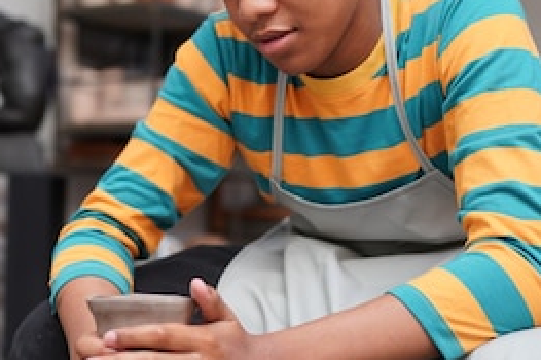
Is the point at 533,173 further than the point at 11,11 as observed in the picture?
No

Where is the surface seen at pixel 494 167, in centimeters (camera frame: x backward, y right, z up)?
(-123, 22, 1)

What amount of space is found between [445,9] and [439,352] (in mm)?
428

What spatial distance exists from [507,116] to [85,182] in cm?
329

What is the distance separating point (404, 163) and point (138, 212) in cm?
34

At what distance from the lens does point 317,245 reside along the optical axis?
155 centimetres

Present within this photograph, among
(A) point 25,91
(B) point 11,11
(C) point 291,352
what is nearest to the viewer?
(C) point 291,352

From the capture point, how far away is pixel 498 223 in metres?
1.20

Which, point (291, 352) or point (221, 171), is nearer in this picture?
point (291, 352)

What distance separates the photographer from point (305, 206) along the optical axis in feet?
4.96

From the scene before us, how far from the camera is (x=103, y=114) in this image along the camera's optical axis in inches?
160

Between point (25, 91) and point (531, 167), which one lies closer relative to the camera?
point (531, 167)

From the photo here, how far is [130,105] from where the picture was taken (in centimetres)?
402

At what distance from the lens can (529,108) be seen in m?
1.26

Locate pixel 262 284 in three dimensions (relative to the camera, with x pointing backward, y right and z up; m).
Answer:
(-1.51, -0.01, -0.13)

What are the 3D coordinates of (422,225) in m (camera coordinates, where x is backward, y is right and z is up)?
(-1.47, 0.18, -0.05)

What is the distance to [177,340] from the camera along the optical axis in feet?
3.29

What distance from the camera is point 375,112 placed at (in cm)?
143

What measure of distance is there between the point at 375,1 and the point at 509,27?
0.59 feet

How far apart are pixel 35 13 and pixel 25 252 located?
3.90ft

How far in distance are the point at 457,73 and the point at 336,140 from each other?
0.63ft

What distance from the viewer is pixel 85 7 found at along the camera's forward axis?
13.4 ft

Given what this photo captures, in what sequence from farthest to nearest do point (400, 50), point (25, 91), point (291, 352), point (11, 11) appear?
1. point (11, 11)
2. point (25, 91)
3. point (400, 50)
4. point (291, 352)
